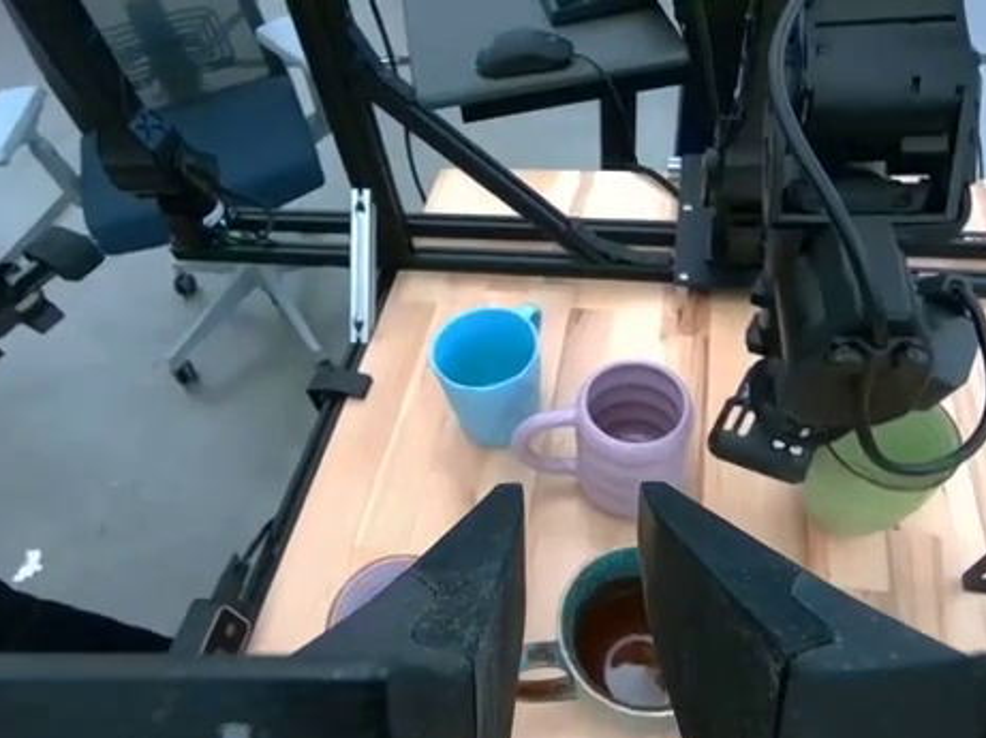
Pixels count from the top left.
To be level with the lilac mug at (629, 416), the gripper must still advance 15.9 inches.
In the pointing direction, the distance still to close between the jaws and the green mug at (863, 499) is 11.9 inches.
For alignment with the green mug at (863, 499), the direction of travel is right.
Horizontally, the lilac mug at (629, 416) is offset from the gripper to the right.
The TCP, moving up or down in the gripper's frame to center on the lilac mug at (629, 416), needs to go 6.1 inches down.
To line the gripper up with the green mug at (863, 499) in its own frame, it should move 8.4 inches right and 6.8 inches down.
